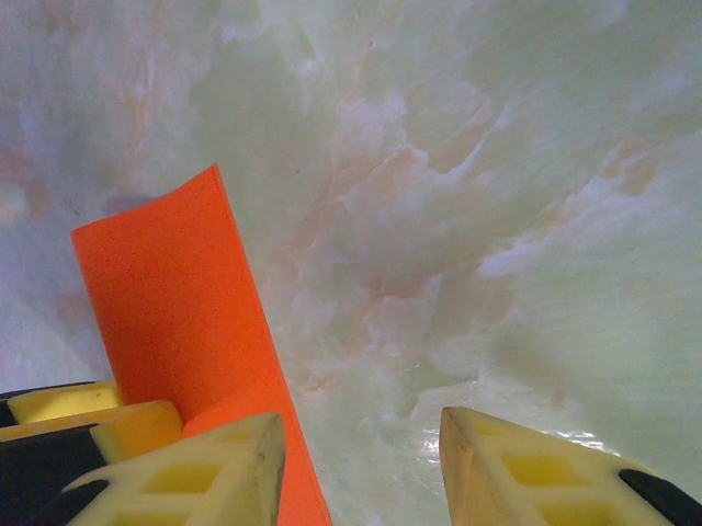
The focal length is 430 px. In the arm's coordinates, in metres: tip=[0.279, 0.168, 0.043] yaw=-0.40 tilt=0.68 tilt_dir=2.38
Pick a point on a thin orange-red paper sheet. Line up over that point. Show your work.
Thin orange-red paper sheet: pixel (165, 265)
Going straight down, the gripper lands at: (431, 375)
Gap right in the image ≈ -0.124 m
Gap up in the image ≈ 0.019 m
Image right, in the arm's axes = (cos(yaw), sin(yaw)) = (cos(-0.40), sin(-0.40)) = (0.921, -0.389)
Image up, in the arm's axes = (-sin(yaw), cos(yaw)) = (0.389, 0.921)
Move = gap right × image right + gap up × image up = -0.124 × (0.921, -0.389) + 0.019 × (0.389, 0.921) = (-0.107, 0.066) m
New position = tip + move = (0.279, 0.168) + (-0.107, 0.066) = (0.172, 0.234) m
Length of the move = √((-0.107)² + 0.066²) = 0.126 m
Already lined up (within 0.02 m)? 0.126 ≥ 0.02, so no
